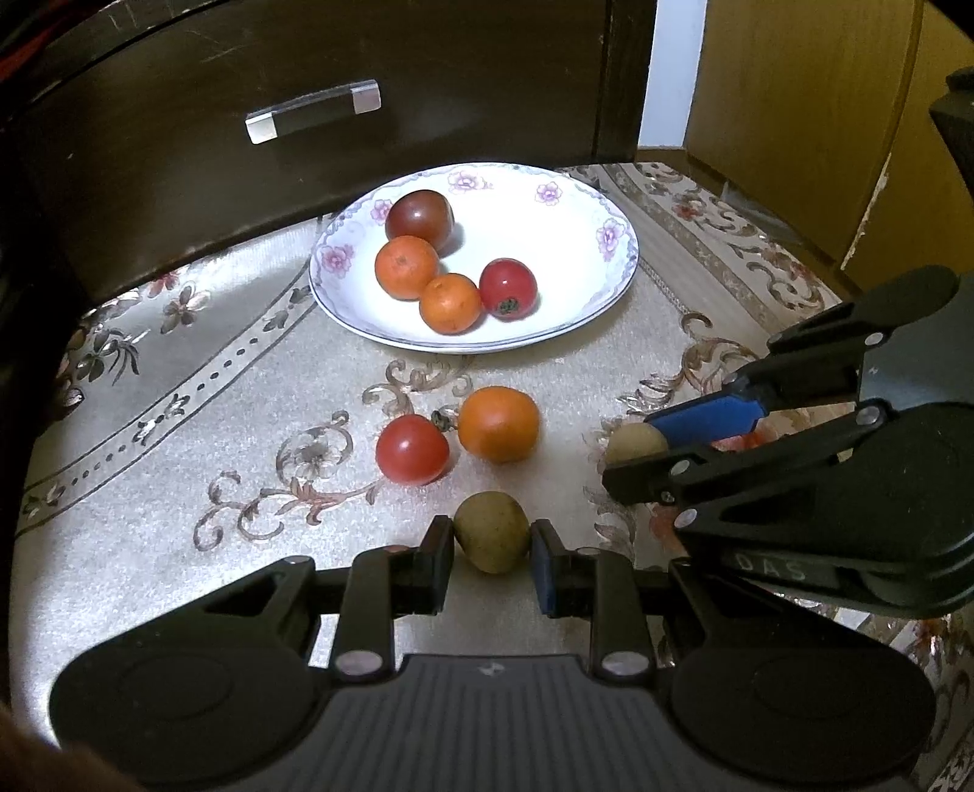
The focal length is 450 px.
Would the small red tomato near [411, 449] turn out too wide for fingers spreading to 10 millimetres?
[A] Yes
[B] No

A

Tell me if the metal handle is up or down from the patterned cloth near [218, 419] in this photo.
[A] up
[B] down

A

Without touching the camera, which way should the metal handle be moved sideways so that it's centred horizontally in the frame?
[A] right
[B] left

A

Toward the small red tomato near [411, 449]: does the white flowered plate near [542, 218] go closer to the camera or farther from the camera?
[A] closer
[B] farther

A

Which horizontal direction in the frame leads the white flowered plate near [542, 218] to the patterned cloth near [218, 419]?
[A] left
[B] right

A

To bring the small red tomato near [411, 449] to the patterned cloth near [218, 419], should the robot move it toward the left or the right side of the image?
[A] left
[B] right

A

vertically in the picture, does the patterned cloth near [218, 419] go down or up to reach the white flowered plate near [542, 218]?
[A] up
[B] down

A

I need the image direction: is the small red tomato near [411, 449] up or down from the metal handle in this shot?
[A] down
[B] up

A

